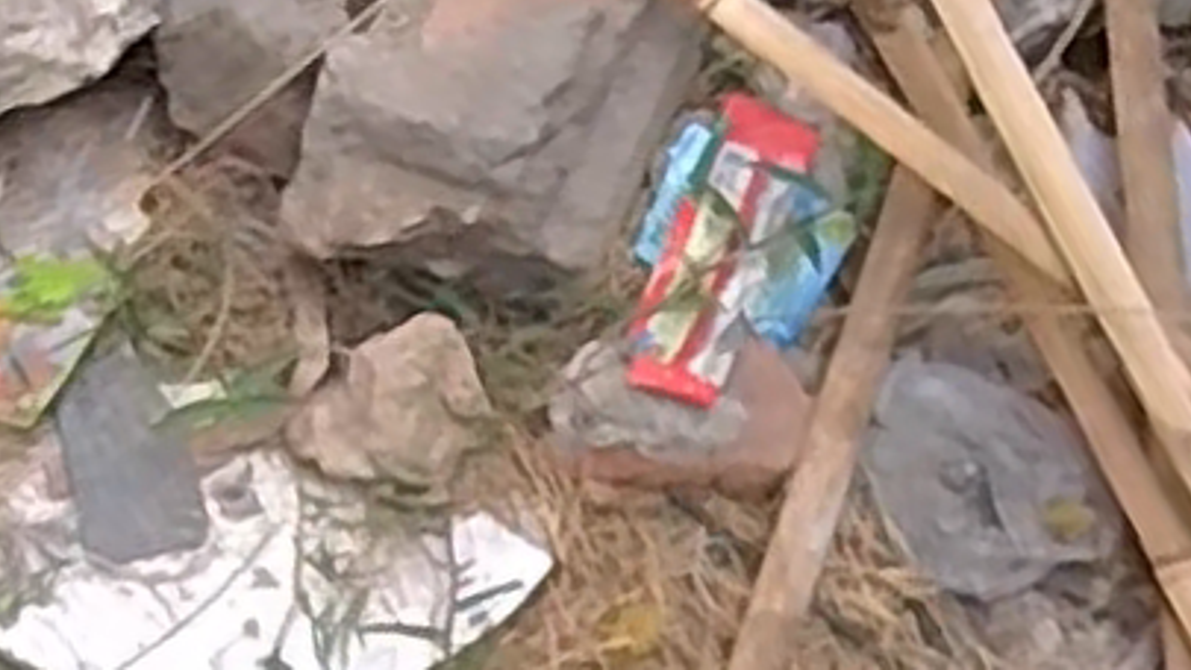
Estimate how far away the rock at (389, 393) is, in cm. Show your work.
Edge pixels: (455, 323), (322, 475)
True size ≈ 10.1 cm
Size in the image = √((455 − 322)² + (475 − 323)²) = 202 px
Focal length ≈ 1830 px
Depth = focal length × true size ÷ size in the image = 1830 × 10.1 ÷ 202 = 91.5 cm
